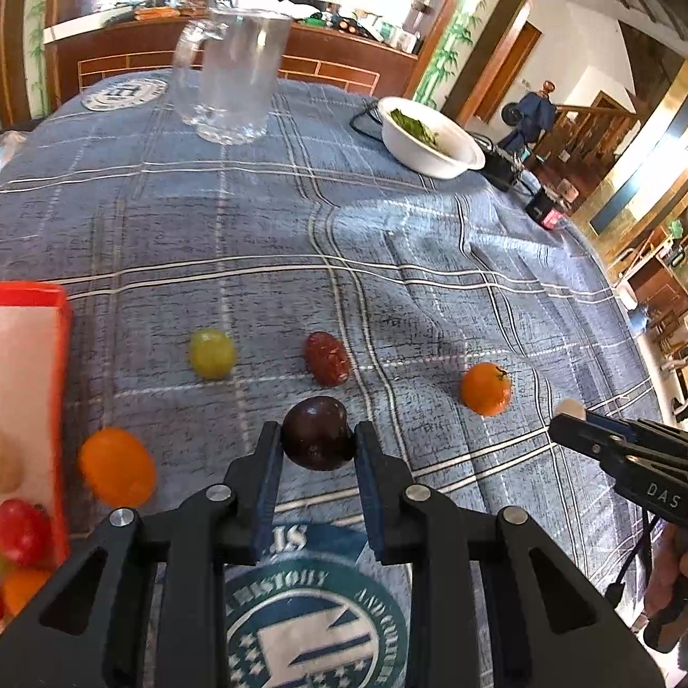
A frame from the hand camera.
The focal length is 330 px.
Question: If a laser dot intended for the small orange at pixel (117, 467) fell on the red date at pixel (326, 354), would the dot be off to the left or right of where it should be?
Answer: right

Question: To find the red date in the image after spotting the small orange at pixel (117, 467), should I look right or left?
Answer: right

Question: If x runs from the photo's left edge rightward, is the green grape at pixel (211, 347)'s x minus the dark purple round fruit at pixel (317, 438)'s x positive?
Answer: no

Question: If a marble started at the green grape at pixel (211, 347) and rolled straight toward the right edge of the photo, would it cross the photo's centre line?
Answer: yes

